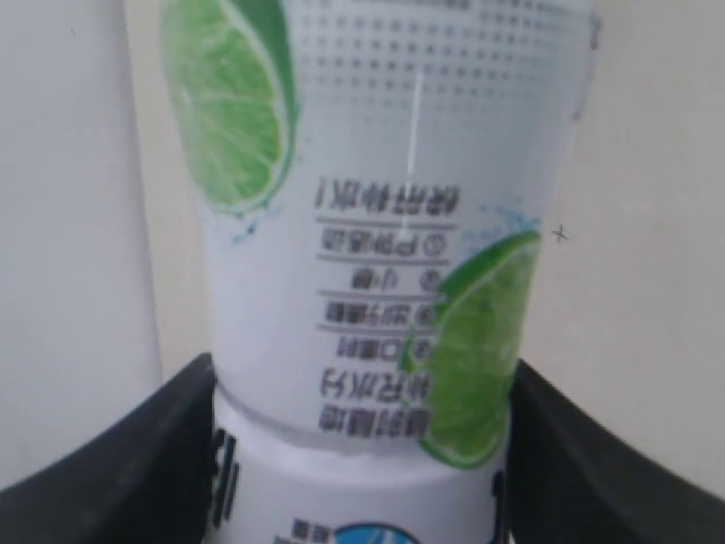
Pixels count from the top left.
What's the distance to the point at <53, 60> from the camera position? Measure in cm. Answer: The depth of the point at <53, 60> is 45.7 cm.
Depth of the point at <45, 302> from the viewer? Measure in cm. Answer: The range from the camera to the point at <45, 302> is 45.3 cm.
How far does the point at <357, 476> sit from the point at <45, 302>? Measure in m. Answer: The point at <45, 302> and the point at <357, 476> sit about 0.454 m from each other.
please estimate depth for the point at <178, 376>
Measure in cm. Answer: The point at <178, 376> lies at roughly 10.2 cm from the camera.
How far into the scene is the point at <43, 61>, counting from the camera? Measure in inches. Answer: In this image, the depth of the point at <43, 61> is roughly 17.7 in.
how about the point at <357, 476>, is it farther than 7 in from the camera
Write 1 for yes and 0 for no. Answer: 0
